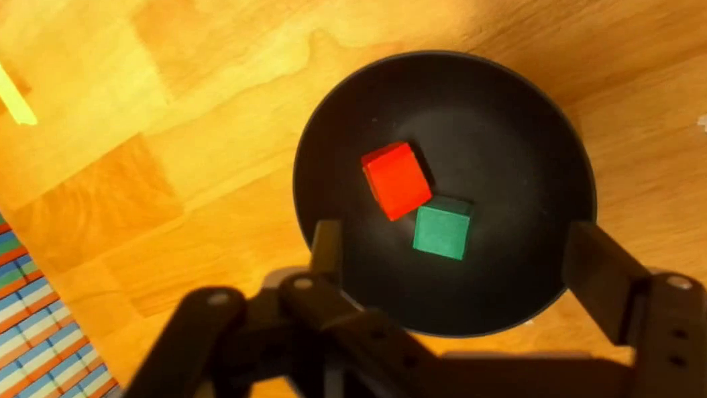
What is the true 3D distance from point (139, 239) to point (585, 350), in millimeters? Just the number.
394
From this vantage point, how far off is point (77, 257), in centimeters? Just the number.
51.3
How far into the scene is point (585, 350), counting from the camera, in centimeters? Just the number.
34.3
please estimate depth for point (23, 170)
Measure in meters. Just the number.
0.493
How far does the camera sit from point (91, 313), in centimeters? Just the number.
53.7
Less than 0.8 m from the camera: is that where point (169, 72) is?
yes
